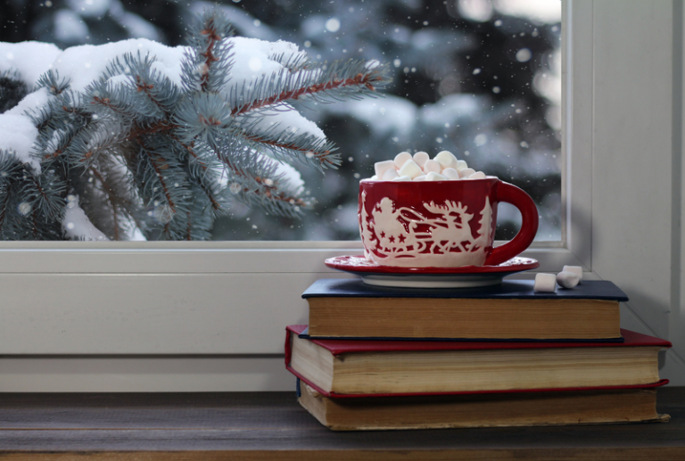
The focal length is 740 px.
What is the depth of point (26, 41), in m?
0.643
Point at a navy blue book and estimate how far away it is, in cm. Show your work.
Pixel: (463, 311)
Edges: (310, 311), (618, 314)
Size in pixels = sqrt((618 - 310)^2 + (314 - 311)^2) = 308 px
Physical size: about 20.7 cm
Distance from the camera = focal length * physical size / size in pixels = 740 * 20.7 / 308 = 49.7 cm
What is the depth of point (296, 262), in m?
0.613
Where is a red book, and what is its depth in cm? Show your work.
Pixel: (470, 366)
Edges: (285, 363), (657, 366)
Size in pixels = sqrt((657 - 285)^2 + (366 - 363)^2) = 372 px
Physical size: about 24.8 cm
Distance from the camera = focal length * physical size / size in pixels = 740 * 24.8 / 372 = 49.3 cm
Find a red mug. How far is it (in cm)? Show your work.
Pixel: (440, 221)
Edges: (359, 223), (536, 221)
Size in pixels = sqrt((536 - 359)^2 + (223 - 221)^2) = 177 px
Physical size: about 12.3 cm
Distance from the camera = focal length * physical size / size in pixels = 740 * 12.3 / 177 = 51.4 cm
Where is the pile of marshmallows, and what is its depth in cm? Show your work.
Pixel: (425, 168)
Edges: (374, 168), (484, 173)
Size in pixels = sqrt((484 - 374)^2 + (173 - 168)^2) = 110 px
Physical size: about 8.0 cm
Distance from the camera = focal length * physical size / size in pixels = 740 * 8.0 / 110 = 53.8 cm
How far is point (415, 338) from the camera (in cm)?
49.4
